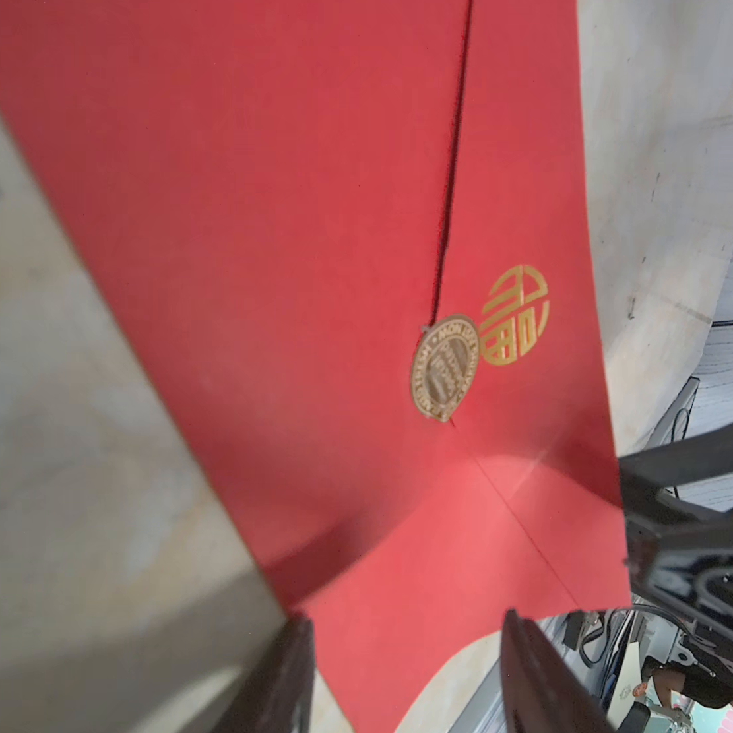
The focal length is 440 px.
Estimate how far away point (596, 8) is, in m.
0.11
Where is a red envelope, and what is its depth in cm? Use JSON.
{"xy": [251, 127], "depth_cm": 5.5}
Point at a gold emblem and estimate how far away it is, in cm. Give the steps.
Pixel: (445, 363)
Edges: (430, 416), (459, 315)
Apparent size = sqrt((459 - 430)**2 + (416 - 315)**2) = 105 px
Real size ~ 2.3 cm
Distance from the camera = focal length * real size / apparent size = 440 * 2.3 / 105 = 9.6 cm
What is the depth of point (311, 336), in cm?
7.3
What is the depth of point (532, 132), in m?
0.10
